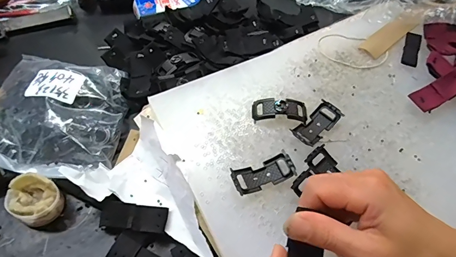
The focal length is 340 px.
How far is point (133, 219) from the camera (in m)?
0.328
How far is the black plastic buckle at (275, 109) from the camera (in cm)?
35.7
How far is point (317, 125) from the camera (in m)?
0.341
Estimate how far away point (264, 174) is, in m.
0.310
